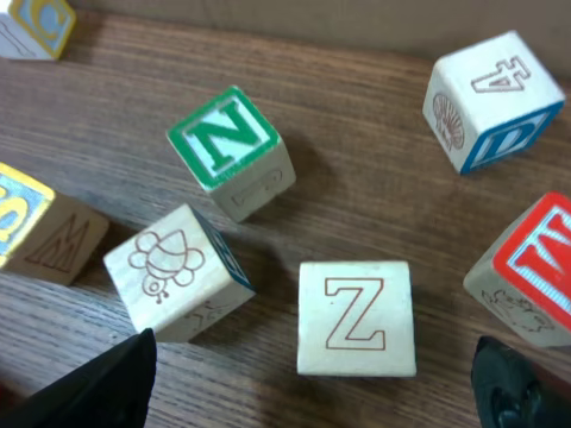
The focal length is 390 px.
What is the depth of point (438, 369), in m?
0.125
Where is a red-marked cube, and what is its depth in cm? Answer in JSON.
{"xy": [557, 275], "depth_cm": 10.0}
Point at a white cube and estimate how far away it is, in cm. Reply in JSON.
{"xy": [493, 102], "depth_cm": 12.4}
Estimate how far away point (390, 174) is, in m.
0.151
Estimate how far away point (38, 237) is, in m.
0.128
